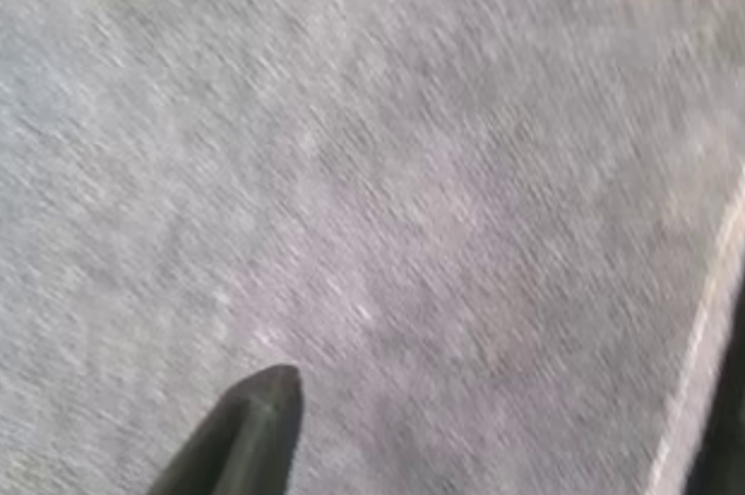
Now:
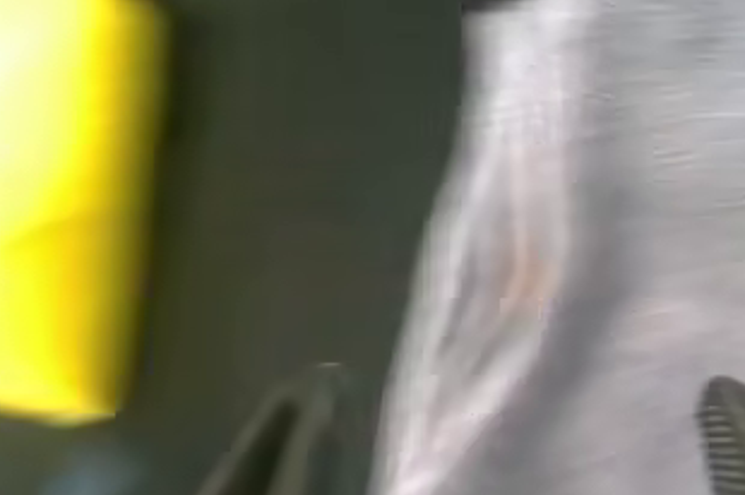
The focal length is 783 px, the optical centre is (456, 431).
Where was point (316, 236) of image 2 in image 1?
out of view
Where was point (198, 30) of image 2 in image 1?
out of view
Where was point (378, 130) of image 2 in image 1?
out of view
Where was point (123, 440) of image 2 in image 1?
out of view
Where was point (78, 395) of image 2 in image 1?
out of view
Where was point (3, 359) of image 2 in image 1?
out of view
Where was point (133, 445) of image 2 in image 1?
out of view
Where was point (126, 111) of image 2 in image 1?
out of view
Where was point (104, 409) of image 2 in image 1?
out of view
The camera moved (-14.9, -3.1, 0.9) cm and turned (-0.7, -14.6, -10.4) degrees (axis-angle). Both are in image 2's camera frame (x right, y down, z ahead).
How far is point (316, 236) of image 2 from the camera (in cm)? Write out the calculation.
In image 1: out of view, so can't triangulate
Estimated depth ≈ 23.0 cm
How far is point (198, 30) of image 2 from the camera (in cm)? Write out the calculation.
In image 1: out of view, so can't triangulate
Estimated depth ≈ 23.9 cm
